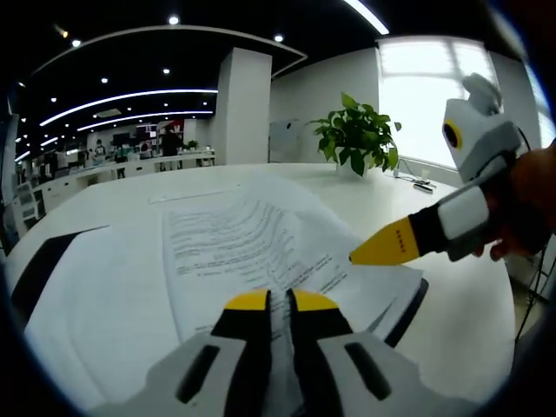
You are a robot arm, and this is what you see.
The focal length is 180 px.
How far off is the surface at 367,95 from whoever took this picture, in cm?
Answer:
199.8 cm
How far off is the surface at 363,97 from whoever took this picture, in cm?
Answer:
206.1 cm
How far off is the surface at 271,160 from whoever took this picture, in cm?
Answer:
369.8 cm
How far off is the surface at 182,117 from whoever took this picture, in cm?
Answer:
527.1 cm
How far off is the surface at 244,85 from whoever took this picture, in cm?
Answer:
233.2 cm
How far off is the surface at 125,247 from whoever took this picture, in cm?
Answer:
15.4 cm
